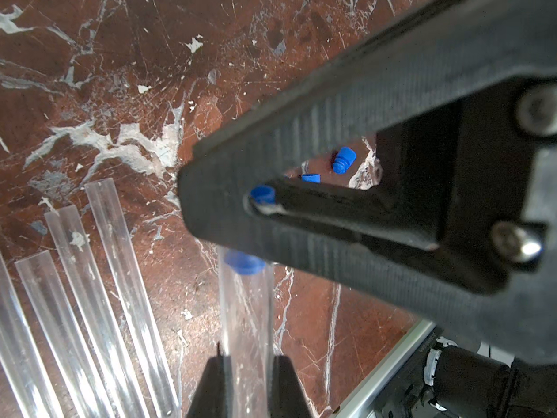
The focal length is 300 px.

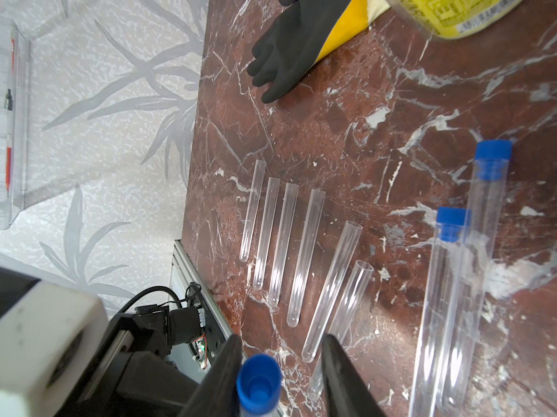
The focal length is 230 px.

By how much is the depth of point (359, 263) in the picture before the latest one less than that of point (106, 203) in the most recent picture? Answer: 55.5 centimetres
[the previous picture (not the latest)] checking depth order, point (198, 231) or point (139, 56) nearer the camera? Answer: point (198, 231)
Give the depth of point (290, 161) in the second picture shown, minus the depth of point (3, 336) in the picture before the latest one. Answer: 15.5 centimetres
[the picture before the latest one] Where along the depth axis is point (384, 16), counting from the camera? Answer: ~33.2 centimetres
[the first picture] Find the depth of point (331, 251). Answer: ~6.3 centimetres
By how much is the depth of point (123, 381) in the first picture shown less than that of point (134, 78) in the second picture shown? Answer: 40.7 centimetres
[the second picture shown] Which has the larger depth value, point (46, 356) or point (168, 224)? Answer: point (168, 224)
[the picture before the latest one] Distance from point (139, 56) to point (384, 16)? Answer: ~27.3 centimetres
